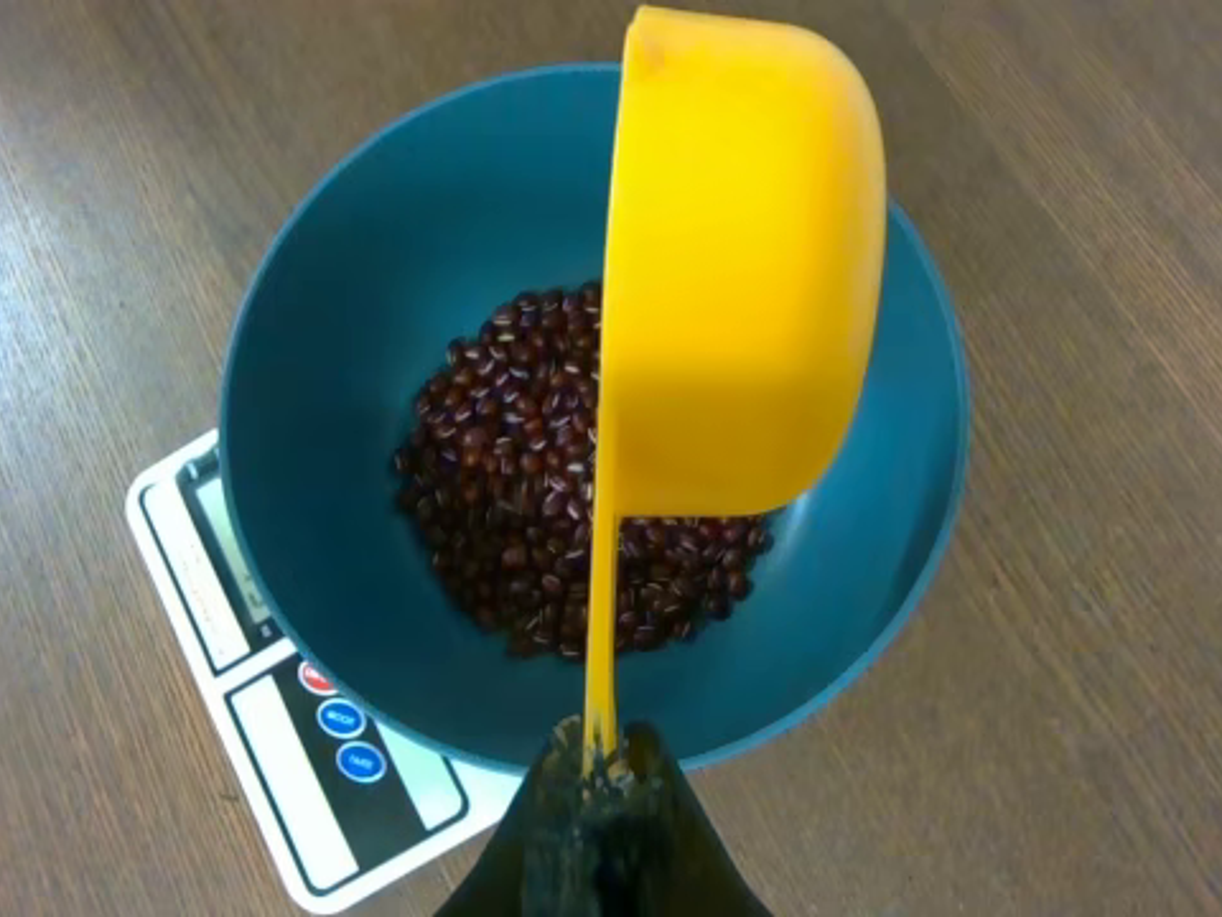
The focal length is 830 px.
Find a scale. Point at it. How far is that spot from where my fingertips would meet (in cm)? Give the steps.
Where the fingertips would meet: at (615, 760), depth ≈ 9.5 cm
Scale: at (365, 803), depth ≈ 24.5 cm
Forward = object depth - fingertip depth = 24.5 - 9.5 = 15.0 cm
Right of the fingertips ≈ -7.5 cm
Down from the fingertips ≈ 6.8 cm
Total distance = sqrt(forward^2 + right^2 + down^2) = sqrt(15.0^2 + (-7.5)^2 + 6.8^2) = 18.1 cm
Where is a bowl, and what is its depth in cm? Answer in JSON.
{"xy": [451, 220], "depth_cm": 23.2}
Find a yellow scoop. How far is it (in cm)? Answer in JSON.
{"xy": [744, 215], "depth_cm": 9.0}
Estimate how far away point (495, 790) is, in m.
0.242
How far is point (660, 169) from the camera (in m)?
0.091
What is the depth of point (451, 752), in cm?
16.8
